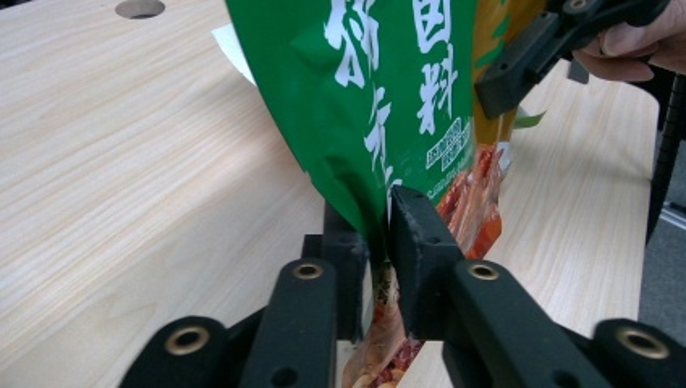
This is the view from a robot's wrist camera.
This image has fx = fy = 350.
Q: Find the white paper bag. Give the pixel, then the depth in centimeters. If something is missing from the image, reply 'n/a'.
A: n/a
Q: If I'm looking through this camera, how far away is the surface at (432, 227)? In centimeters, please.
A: 8.2
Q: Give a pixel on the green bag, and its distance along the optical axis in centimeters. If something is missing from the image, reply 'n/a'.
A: (381, 104), 8.4 cm
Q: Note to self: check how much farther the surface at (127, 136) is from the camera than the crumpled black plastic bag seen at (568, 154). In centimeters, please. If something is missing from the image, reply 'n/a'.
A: n/a
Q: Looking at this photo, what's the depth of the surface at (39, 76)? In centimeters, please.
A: 29.6
